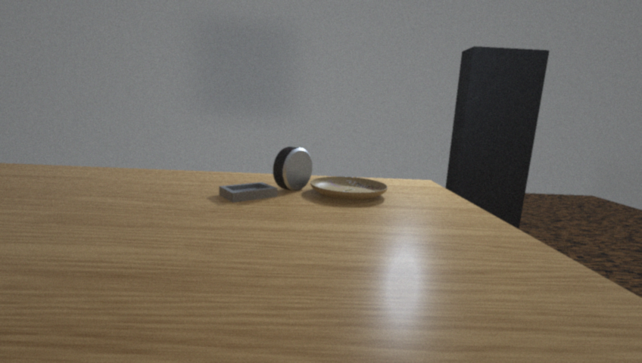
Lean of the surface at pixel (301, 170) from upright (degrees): 0
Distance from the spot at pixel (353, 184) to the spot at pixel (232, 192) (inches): 10.5
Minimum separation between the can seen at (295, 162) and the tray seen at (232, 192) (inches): 0.7
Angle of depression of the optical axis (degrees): 11
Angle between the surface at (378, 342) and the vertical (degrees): 90
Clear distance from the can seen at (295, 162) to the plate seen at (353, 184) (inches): 0.3
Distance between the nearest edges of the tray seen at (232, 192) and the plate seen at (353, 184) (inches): 2.6
